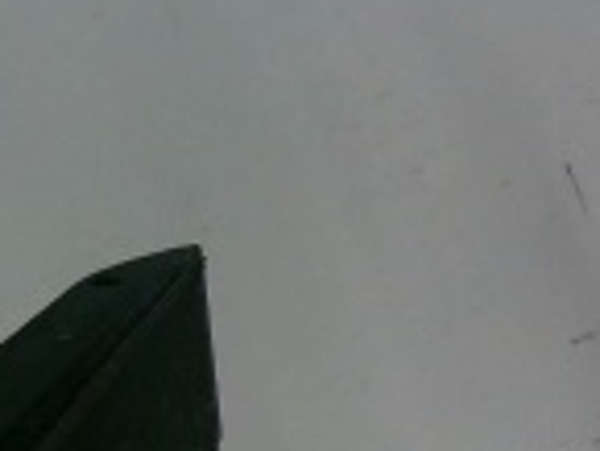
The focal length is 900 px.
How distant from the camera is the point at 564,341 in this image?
228mm

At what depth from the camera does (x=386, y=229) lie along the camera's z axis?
24.1cm

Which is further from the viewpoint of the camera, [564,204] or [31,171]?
[31,171]

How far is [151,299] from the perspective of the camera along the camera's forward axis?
86 millimetres

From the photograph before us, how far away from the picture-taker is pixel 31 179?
266mm

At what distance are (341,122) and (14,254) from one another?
0.315ft

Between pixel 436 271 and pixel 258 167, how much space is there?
5.5 centimetres

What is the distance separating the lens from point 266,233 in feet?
0.82

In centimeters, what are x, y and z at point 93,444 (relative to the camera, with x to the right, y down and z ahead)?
(-1.5, 1.7, 7.5)

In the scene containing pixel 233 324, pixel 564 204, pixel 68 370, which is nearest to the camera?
pixel 68 370

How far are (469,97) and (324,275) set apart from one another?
6.1cm

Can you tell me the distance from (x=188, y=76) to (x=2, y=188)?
0.195 ft

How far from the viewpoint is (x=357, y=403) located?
241 mm

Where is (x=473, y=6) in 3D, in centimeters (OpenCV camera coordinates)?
(4.6, -5.9, 23.7)

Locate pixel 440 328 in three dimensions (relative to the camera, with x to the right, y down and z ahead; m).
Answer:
(0.038, 0.027, 0.236)

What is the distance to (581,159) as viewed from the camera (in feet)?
0.75

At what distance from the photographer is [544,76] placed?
0.759 ft

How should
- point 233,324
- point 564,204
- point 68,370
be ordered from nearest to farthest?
point 68,370 → point 564,204 → point 233,324

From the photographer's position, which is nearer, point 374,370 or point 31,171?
point 374,370

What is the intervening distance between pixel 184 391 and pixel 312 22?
172mm

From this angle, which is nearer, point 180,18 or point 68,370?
point 68,370

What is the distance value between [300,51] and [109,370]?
0.18 metres

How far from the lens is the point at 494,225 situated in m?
0.23
